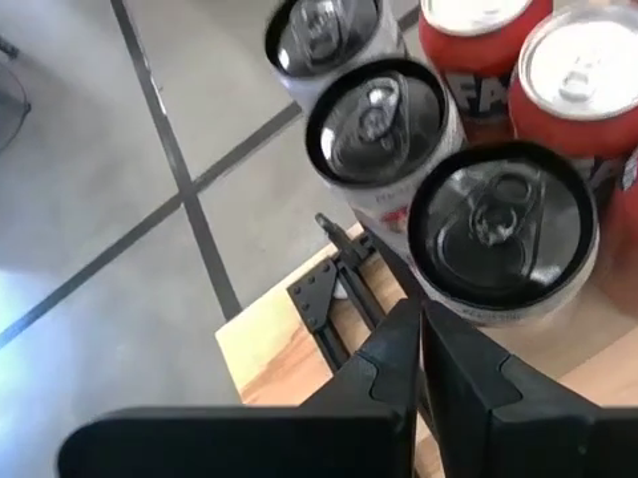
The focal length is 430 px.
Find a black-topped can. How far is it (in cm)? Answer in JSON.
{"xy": [383, 130], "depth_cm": 14.8}
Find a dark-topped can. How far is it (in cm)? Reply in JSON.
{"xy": [327, 35], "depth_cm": 17.2}
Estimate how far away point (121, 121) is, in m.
2.09
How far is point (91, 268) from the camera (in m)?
1.85
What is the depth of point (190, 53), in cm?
206.0
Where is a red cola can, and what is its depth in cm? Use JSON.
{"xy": [472, 32], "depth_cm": 19.0}
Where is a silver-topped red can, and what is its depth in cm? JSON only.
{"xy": [593, 77], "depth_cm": 16.4}
